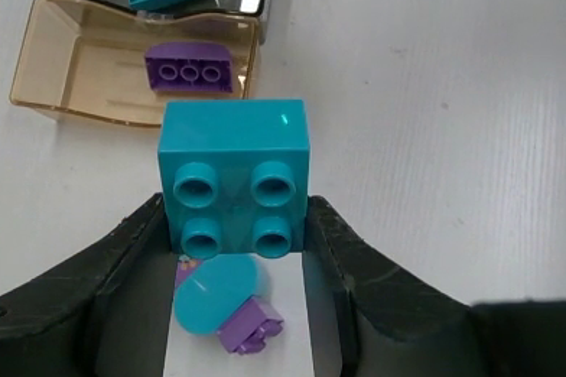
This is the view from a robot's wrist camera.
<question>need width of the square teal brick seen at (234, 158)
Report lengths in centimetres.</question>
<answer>3.1 centimetres.</answer>
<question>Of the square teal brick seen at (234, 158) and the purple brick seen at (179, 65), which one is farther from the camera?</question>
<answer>The purple brick.</answer>
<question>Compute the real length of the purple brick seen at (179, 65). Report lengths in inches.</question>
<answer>2.5 inches.</answer>
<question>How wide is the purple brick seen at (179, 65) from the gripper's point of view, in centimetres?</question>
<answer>3.6 centimetres.</answer>
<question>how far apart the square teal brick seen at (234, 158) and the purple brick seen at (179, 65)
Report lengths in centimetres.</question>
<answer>30.5 centimetres.</answer>
